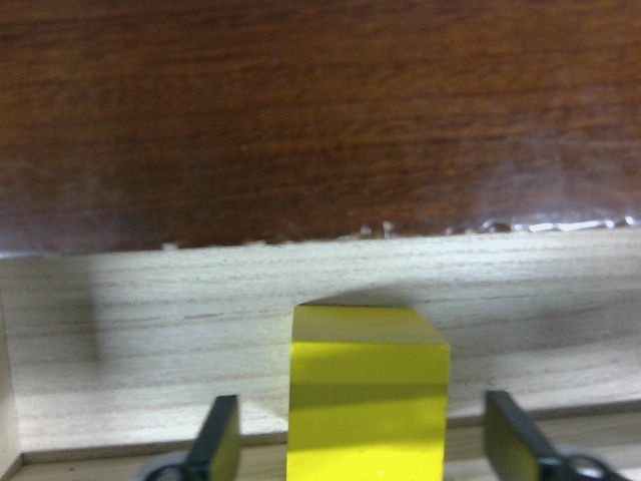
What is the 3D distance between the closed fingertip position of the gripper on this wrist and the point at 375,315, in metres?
0.034

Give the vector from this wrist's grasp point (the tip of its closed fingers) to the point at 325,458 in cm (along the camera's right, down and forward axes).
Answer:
(-1.2, 1.0, -1.5)

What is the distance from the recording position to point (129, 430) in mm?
187

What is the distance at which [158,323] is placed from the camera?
0.183 m

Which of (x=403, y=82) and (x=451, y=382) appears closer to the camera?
(x=403, y=82)

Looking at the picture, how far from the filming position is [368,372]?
14.4 centimetres

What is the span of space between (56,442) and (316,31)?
18.6 centimetres

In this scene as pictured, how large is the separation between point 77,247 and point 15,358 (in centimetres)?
11.9

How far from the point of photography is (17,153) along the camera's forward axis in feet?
0.308

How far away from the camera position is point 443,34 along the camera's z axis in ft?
0.320

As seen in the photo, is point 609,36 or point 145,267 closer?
point 609,36

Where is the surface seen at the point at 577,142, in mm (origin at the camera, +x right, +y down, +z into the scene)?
(55, -21, 101)

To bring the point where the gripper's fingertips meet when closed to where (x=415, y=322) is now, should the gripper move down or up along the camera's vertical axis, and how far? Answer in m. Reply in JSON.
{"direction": "up", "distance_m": 0.028}

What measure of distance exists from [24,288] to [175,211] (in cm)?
12.0

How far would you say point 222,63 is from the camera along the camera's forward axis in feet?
0.312

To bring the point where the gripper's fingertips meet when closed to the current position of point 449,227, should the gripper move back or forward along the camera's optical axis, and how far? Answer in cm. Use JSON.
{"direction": "back", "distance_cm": 6.0}

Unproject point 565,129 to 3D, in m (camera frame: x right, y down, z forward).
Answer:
(0.052, -0.024, 0.100)

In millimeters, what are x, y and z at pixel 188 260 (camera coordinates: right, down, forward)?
(-53, 8, 181)

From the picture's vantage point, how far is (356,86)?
0.097 m

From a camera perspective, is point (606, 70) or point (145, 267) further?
point (145, 267)

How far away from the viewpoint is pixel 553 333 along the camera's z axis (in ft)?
0.643

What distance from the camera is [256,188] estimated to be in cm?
9.7

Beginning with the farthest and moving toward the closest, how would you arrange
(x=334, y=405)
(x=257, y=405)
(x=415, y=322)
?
1. (x=257, y=405)
2. (x=415, y=322)
3. (x=334, y=405)

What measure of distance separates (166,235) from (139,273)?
0.094m

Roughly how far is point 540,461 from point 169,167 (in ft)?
0.356

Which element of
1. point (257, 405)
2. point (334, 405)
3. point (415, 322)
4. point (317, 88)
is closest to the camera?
point (317, 88)
